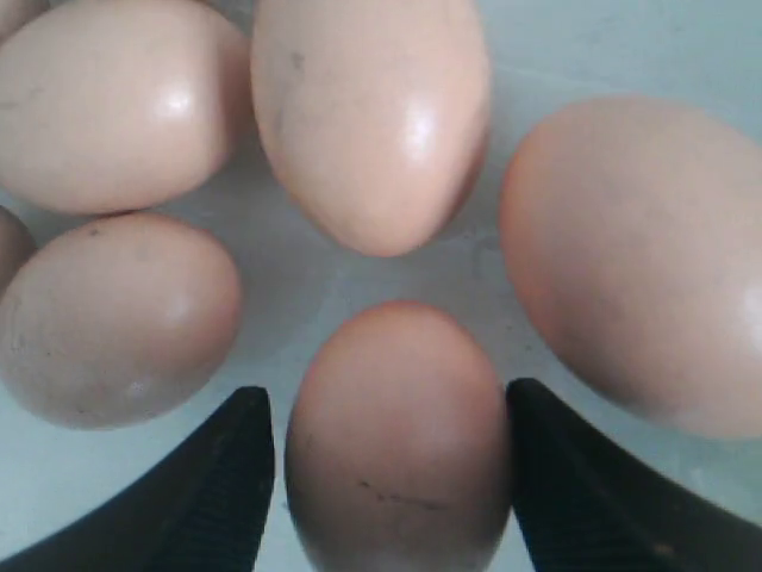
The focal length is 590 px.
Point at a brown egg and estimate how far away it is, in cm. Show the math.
Pixel: (120, 316)
Edges: (120, 216), (120, 424)
Span in pixels = 424 - 216 = 208 px
True span ≈ 4.0 cm
Distance = focal length · true span / span in pixels = 590 · 4.0 / 208 = 11.3 cm
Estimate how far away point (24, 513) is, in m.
0.175
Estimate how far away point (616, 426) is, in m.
0.129
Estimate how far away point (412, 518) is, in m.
0.091
